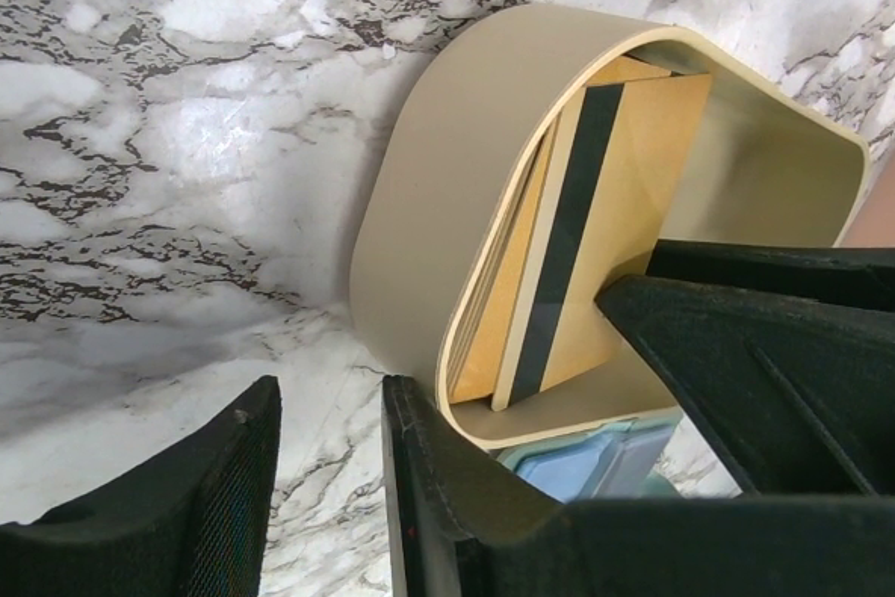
Q: What distance is the smooth tan oval dish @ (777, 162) from the camera at? Give it in centimeters.
A: ~22.3 cm.
Q: How far left or right should I steer the arm to line up with the smooth tan oval dish? Give it in centimeters.
A: 15.1 cm to the right.
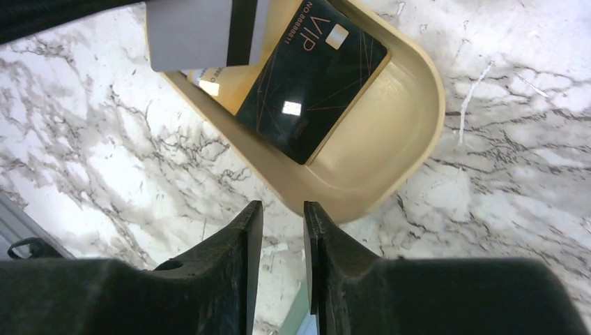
Q: What distance is the tan dish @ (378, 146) from the camera at? Give it in centimeters.
A: ~18.4 cm.
Q: How far left or right should I steer the arm to line up with the tan dish? Give it in centimeters.
A: 5.7 cm to the right.
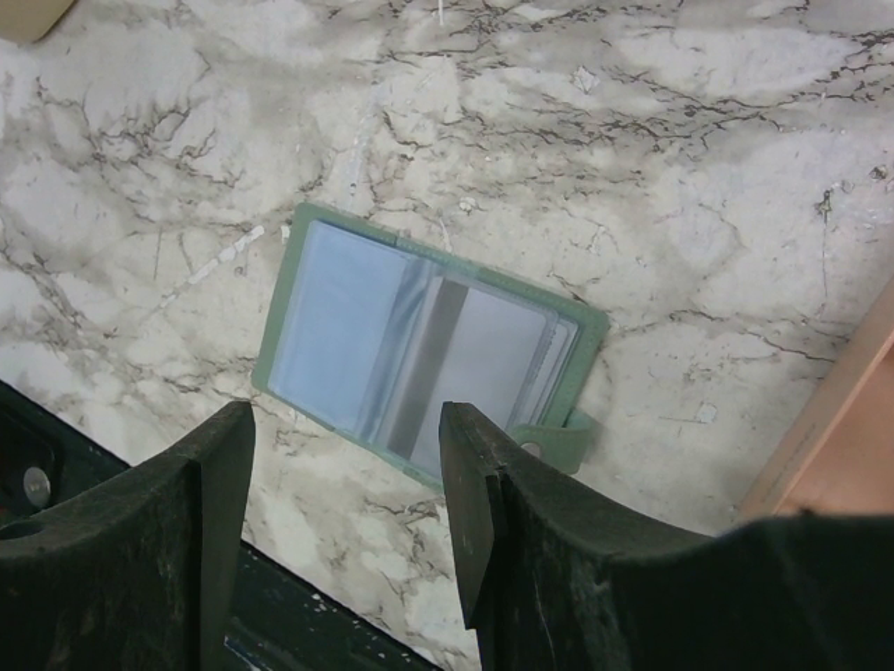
Q: What distance is the tan dish @ (866, 457) from the camera at? Give it in centimeters.
A: ~20.8 cm.
Q: How far left or right should I steer the arm to line up with the tan dish @ (866, 457)? Give it in centimeters.
A: 17.8 cm to the right.
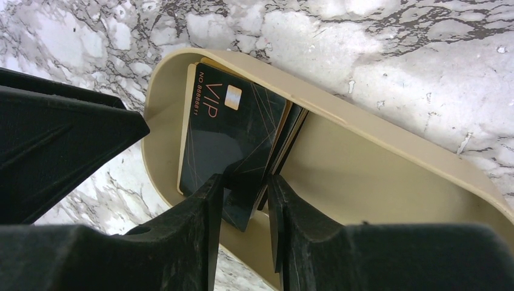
Q: What distance is the tan dish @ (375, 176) from the camera at? Give it in centimeters.
A: ~14.2 cm.
Q: How far left or right should I steer the arm to line up with the black VIP credit card @ (238, 110)? Give it in centimeters.
A: 0.3 cm to the left.
